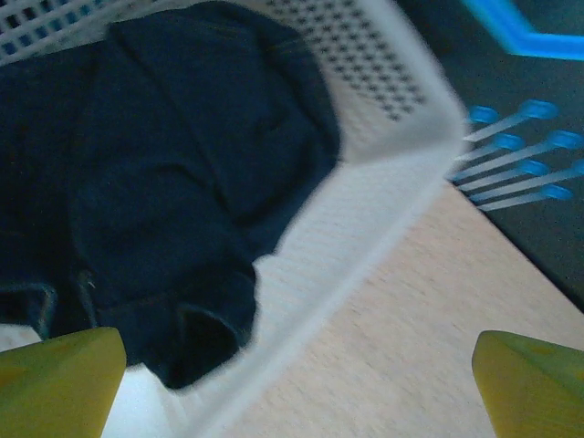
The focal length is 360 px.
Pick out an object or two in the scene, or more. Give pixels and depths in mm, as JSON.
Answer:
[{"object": "white basket", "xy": [365, 137], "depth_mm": 323}]

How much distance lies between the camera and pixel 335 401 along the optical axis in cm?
31.9

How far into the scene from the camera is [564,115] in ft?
0.904

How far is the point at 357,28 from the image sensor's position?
27.7 cm

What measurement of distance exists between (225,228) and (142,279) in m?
0.061

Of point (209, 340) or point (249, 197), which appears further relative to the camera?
point (249, 197)

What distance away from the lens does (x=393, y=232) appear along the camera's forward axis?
23.6 centimetres

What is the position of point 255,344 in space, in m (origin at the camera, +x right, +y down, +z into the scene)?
(-0.022, 0.076, 0.214)

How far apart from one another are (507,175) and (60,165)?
0.384 metres

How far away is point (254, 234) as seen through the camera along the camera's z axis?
0.848 feet

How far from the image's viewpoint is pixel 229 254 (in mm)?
237

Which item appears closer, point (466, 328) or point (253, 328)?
point (253, 328)

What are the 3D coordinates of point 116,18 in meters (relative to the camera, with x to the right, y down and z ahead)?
(-0.121, -0.138, 0.242)

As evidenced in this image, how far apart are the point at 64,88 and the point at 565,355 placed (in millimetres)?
274

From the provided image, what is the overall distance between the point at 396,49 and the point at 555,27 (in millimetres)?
102

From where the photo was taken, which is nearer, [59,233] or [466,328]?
[59,233]

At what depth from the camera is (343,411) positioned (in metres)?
0.321

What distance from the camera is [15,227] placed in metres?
0.194
